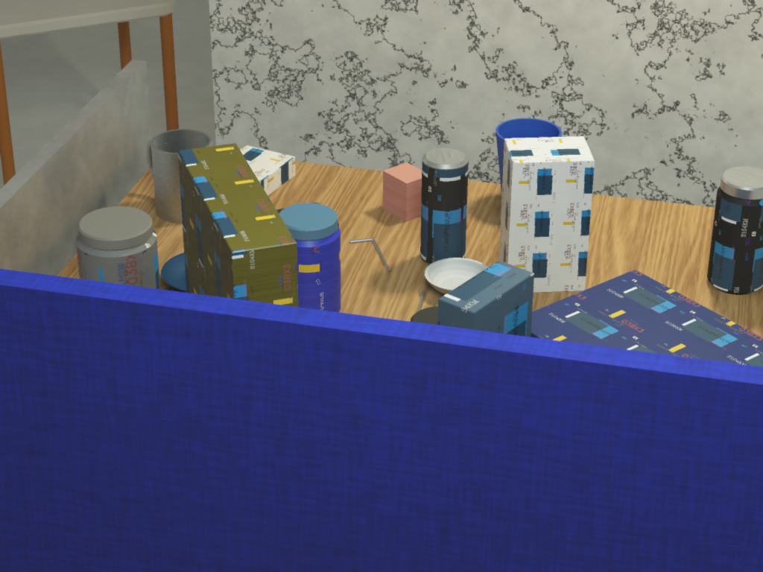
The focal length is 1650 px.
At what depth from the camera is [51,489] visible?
114.4cm

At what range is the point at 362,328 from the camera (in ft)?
3.357

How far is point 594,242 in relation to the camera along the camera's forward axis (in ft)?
6.512

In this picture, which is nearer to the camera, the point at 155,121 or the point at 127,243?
the point at 127,243

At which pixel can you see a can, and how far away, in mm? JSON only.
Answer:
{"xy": [443, 205], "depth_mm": 1881}

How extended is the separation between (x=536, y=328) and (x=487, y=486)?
63.1 cm

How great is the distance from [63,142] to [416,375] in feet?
3.382

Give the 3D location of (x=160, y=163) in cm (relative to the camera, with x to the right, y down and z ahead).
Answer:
(-26.7, -14.8, 199.1)

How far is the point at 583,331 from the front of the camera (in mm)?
1667

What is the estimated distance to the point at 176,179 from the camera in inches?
78.45

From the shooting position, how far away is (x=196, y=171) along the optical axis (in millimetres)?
1475

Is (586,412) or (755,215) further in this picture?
(755,215)

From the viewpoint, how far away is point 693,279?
1.906 m

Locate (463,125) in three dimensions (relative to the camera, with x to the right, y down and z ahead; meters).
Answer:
(0.116, -0.228, 2.344)

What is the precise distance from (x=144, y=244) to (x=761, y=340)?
0.659 m

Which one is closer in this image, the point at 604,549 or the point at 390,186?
the point at 604,549

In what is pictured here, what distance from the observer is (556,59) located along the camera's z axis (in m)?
2.262

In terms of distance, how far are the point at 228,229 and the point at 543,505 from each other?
0.443 meters

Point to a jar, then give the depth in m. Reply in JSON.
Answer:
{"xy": [118, 247], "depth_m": 1.769}
